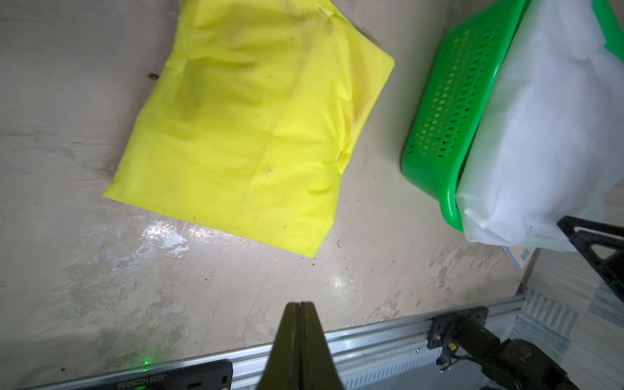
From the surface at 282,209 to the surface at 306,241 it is 5 centimeters.
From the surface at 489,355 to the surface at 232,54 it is 64 centimeters.
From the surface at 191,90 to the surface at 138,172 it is 7 centimeters.
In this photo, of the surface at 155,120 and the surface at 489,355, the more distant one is the surface at 489,355.
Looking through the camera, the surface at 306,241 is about 24 centimeters away.
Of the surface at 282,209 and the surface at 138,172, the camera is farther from the surface at 282,209.
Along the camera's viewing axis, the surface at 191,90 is 17 centimeters out.
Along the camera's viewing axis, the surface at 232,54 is 18 centimeters out.
